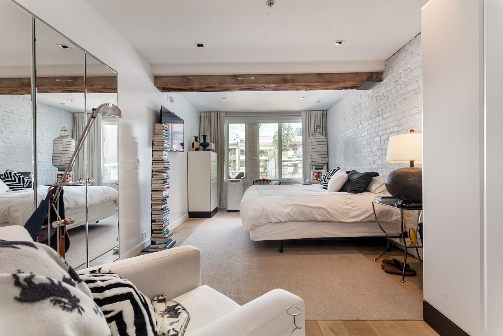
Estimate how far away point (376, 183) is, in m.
3.281
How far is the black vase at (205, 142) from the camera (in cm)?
564.5
